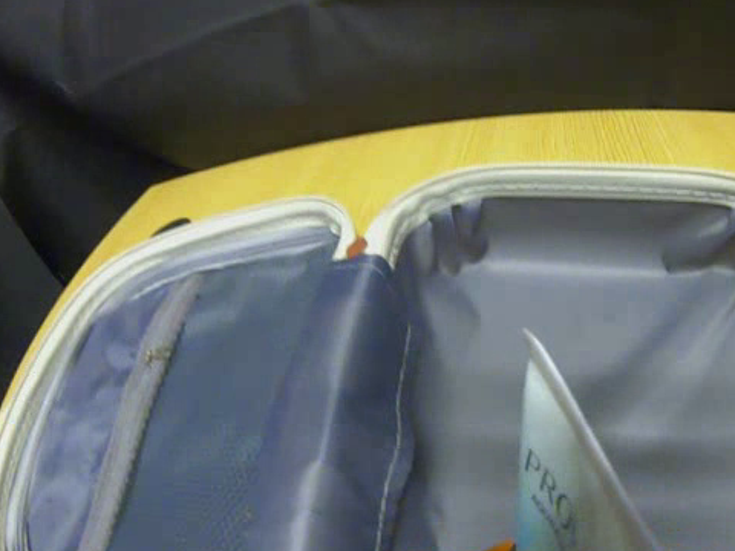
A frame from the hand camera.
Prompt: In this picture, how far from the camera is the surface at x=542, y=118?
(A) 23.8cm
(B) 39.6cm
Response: B

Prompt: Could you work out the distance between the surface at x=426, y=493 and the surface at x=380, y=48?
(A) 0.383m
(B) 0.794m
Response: A

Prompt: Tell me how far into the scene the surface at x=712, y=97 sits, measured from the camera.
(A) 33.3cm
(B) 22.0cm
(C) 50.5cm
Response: A

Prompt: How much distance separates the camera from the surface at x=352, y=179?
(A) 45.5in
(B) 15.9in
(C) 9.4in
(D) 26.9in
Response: B

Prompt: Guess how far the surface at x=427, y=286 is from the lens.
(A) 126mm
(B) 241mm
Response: B

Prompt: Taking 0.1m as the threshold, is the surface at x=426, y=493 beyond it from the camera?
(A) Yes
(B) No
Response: A

